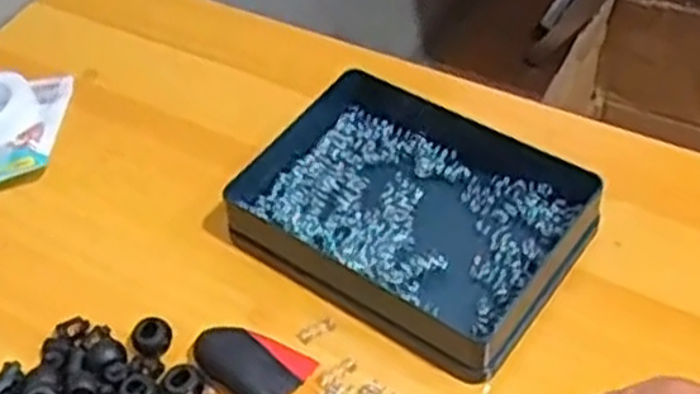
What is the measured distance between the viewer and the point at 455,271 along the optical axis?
1.348 feet

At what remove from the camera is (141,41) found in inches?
21.38

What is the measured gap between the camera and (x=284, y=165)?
1.493ft

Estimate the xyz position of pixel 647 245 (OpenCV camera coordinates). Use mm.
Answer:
(138, 22, 419)

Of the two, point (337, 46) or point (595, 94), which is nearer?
point (337, 46)

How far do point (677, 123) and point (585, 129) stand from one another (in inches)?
22.67

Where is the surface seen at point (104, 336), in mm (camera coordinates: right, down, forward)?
(-111, 63, 402)

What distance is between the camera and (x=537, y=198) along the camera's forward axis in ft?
1.417

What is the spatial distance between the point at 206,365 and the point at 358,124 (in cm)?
15.6

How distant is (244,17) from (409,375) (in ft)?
0.863

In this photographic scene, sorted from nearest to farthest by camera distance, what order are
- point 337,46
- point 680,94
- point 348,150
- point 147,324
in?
1. point 147,324
2. point 348,150
3. point 337,46
4. point 680,94

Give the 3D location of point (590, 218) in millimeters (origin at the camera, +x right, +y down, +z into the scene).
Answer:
(112, 10, 422)

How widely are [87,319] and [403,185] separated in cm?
16.5

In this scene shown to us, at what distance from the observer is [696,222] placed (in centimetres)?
42.6

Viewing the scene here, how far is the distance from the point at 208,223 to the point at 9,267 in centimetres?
10.1

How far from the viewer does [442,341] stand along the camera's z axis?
37.7 cm

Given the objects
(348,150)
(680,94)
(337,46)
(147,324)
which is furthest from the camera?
(680,94)

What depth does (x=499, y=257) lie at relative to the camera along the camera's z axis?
413mm

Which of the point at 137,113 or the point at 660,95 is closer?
the point at 137,113

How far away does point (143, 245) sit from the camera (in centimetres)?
44.2

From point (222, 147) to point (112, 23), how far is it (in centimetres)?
14.1

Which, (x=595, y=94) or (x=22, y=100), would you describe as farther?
(x=595, y=94)

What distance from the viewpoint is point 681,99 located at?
37.74 inches
